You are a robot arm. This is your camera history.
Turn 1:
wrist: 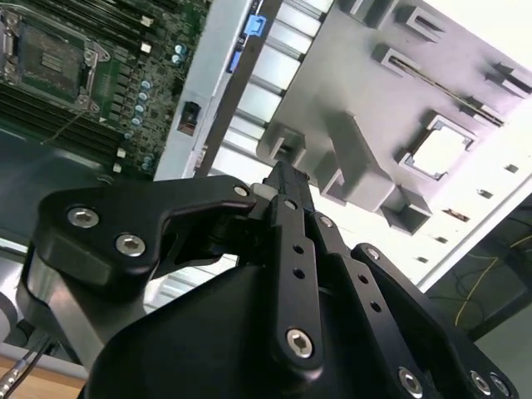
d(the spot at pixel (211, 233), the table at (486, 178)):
39.9 centimetres
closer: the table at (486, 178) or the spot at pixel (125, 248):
The spot at pixel (125, 248)
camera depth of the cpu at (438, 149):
34.9 centimetres
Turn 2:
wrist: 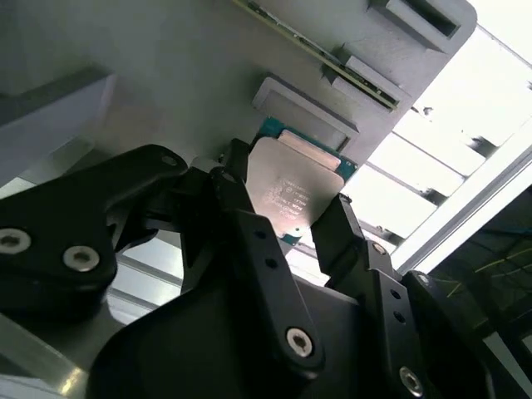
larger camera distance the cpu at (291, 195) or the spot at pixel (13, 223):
The cpu at (291, 195)
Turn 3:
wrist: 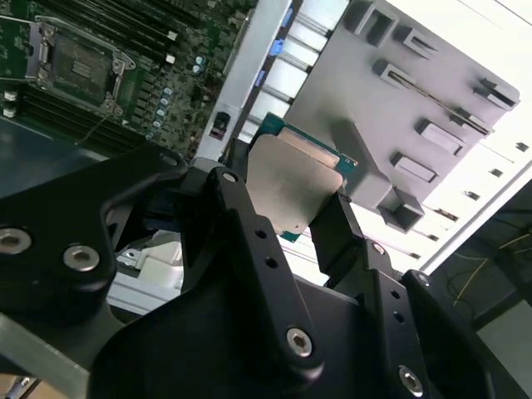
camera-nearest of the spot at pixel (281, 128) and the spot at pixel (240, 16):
The spot at pixel (281, 128)
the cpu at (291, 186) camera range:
14.5 centimetres
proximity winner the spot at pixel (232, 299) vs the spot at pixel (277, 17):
The spot at pixel (232, 299)
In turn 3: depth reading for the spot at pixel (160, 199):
10.0 centimetres
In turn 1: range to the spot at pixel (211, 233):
10.6 centimetres
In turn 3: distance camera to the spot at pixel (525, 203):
132.9 centimetres
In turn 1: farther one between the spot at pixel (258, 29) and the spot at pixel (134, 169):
The spot at pixel (134, 169)
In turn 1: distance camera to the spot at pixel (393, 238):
43.9 centimetres
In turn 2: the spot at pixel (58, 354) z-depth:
5.3 centimetres
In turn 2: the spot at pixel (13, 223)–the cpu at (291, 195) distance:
10.3 centimetres
